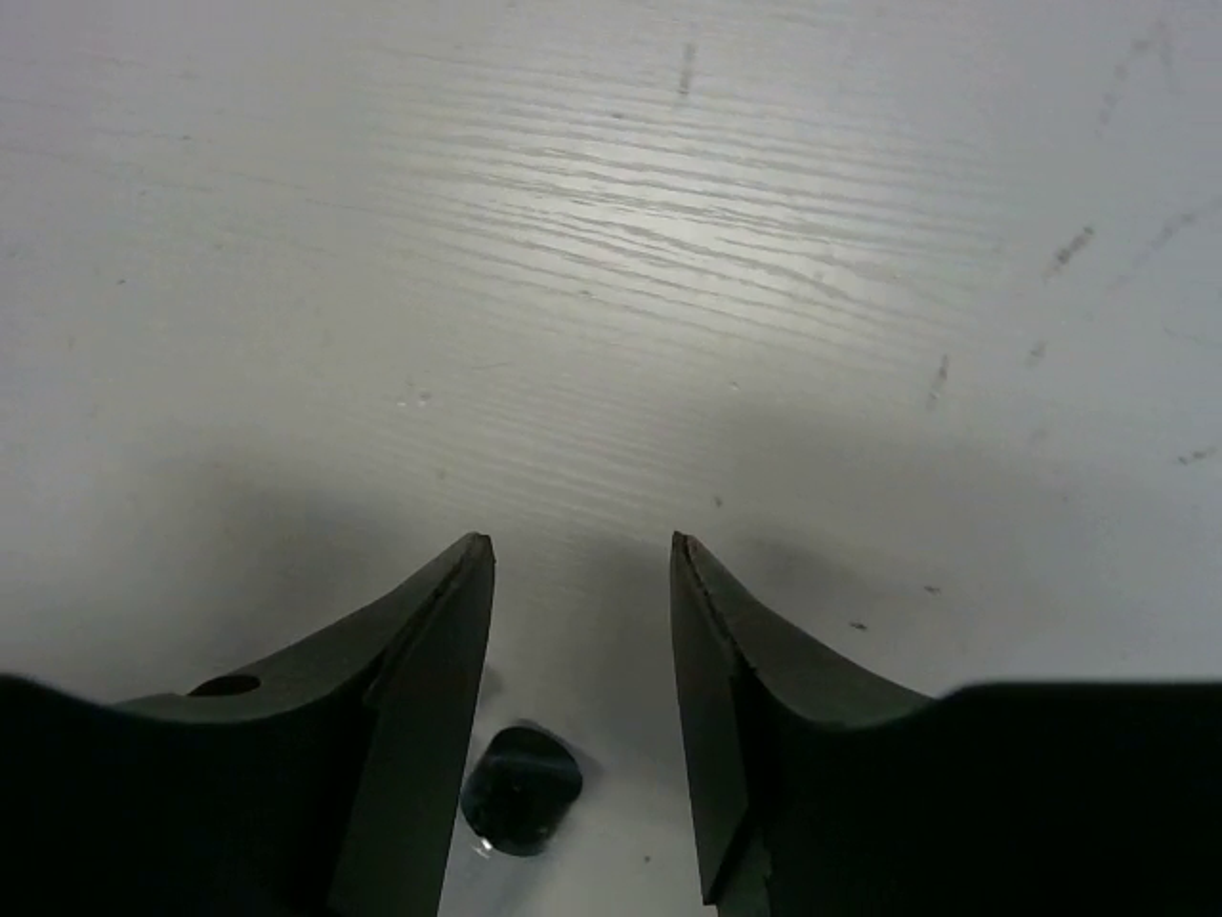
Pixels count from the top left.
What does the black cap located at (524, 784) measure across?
Something like 2.8cm.

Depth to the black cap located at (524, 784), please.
Roughly 20.4cm from the viewpoint.

